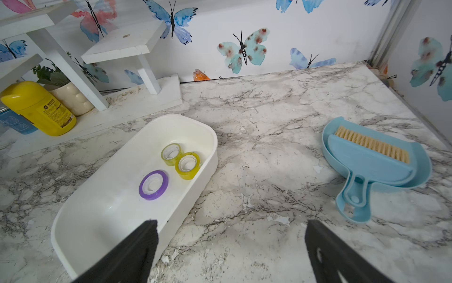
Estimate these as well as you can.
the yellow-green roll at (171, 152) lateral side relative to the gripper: Left
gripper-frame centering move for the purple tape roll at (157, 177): 13 cm left; 11 cm down
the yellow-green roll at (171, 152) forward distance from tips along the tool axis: 21 cm
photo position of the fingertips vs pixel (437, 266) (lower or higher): Higher
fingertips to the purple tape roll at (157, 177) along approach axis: 18 cm
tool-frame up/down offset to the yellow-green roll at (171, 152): 8 cm down
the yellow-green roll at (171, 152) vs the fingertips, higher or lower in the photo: Higher
